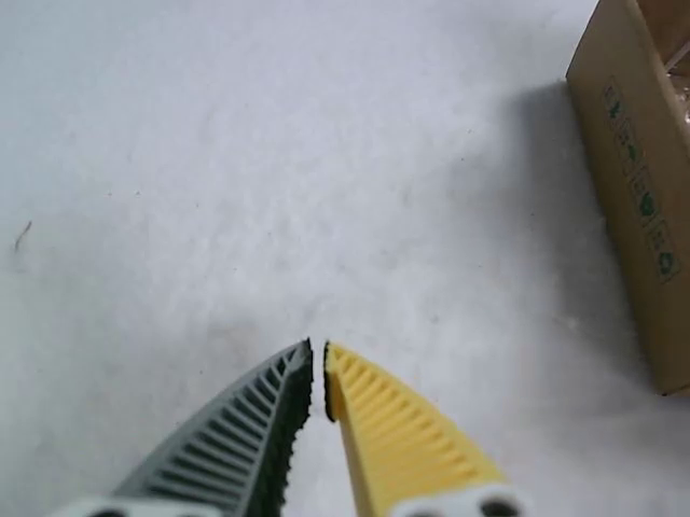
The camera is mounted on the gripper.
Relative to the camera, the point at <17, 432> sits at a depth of 0.175 meters.
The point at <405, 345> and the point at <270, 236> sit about 0.076 meters from each other.
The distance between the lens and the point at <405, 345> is 0.190 meters.
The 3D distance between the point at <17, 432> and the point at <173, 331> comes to 0.063 meters.
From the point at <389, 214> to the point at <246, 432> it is 0.136 meters.
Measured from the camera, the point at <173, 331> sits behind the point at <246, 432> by 0.095 meters.
